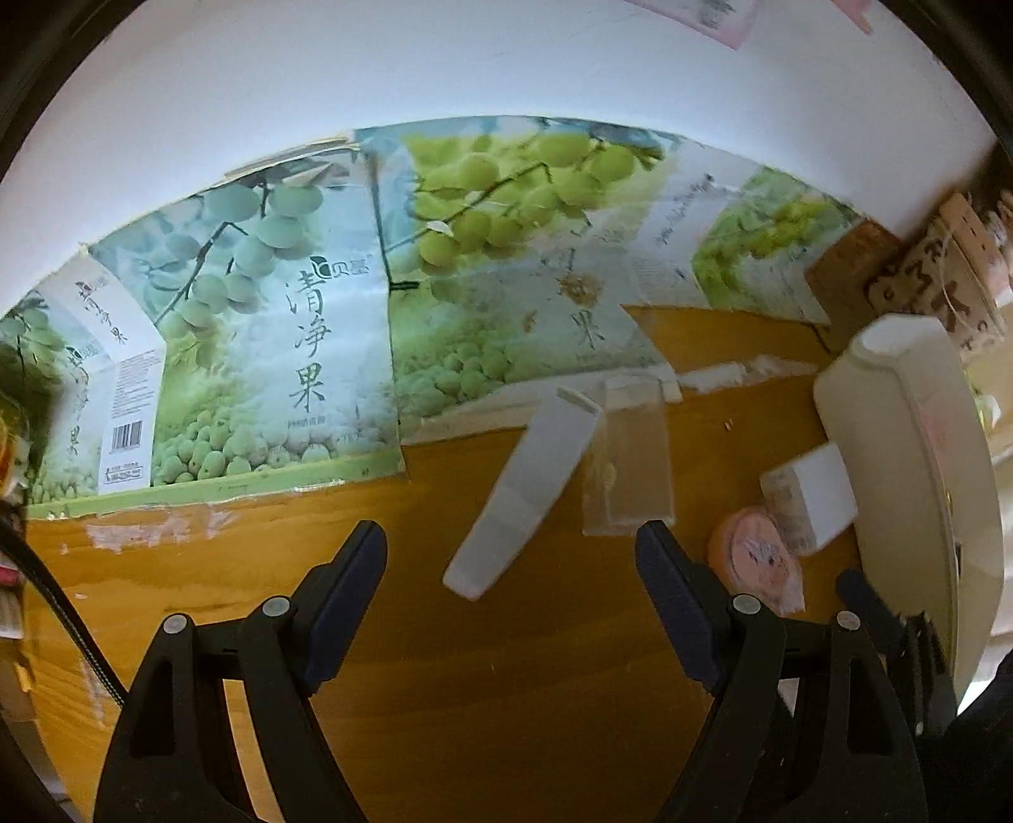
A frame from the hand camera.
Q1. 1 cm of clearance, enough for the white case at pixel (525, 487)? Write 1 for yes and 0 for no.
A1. 0

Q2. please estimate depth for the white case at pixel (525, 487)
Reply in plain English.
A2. The white case at pixel (525, 487) is at a depth of 12.9 cm.

